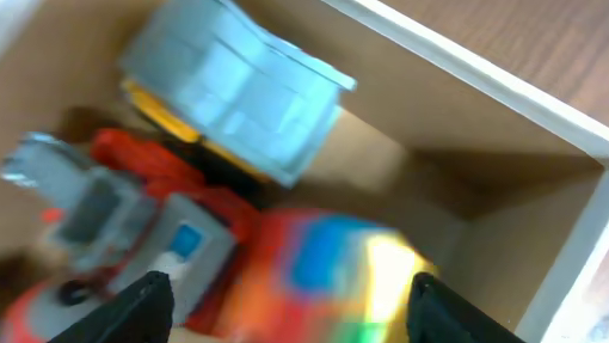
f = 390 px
> Please tell me the depth of the spot at pixel <219, 296> as seen from the camera.
A) 1.2 inches B) 2.0 inches C) 3.3 inches D) 5.5 inches
D
> What is the depth value of the spot at pixel <129, 35>?
A) 27.6 inches B) 54.7 inches C) 14.0 inches D) 7.1 inches
D
> If you measured from the camera, how much farther would the spot at pixel <471, 134> be than the spot at pixel <442, 323>?
A) 1.8 inches B) 2.6 inches
B
> How far back from the lens is the spot at pixel <537, 218>?
A) 5.3 inches B) 11.3 inches
A
> the depth at the spot at pixel <228, 250>?
A) 5.3 inches B) 10.5 inches
A
